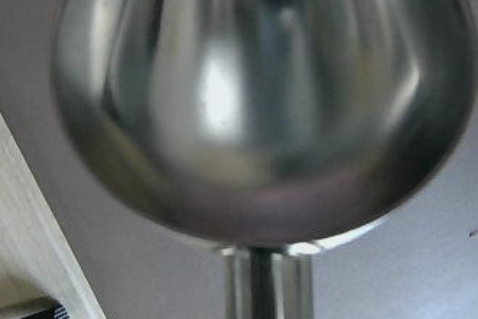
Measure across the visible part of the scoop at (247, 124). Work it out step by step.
Real size: about 8.3 cm
Edges: (65, 124), (464, 124)
Apparent size = 464 - 65 = 399 px
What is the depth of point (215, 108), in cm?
12.2
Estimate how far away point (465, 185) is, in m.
0.442
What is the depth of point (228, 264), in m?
0.120
